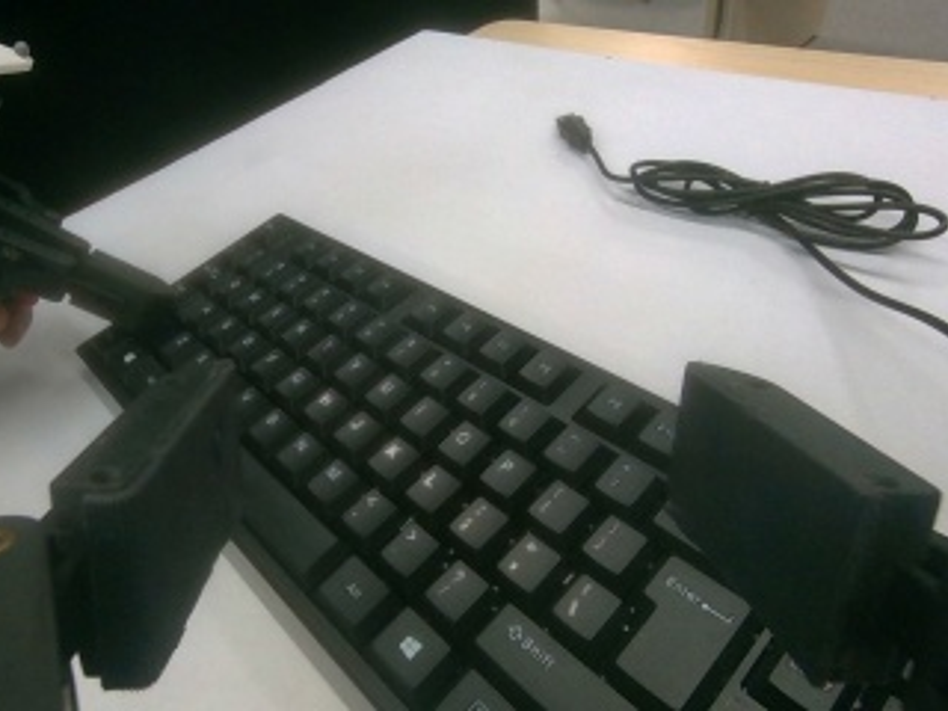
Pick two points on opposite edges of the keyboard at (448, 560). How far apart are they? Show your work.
True size ≈ 12.6 cm
Opposite edges: (334, 656), (650, 393)
Apparent size = √((650 − 334)² + (656 − 393)²) = 411 px
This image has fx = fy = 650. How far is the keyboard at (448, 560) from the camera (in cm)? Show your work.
Distance = focal length × true size ÷ apparent size = 650 × 12.6 ÷ 411 = 19.9 cm
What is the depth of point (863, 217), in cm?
27.0
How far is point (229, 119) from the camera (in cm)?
56.1
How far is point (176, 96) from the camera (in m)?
0.53
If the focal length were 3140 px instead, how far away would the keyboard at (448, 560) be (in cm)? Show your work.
Distance = focal length × true size ÷ apparent size = 3140 × 12.6 ÷ 411 = 96.3 cm
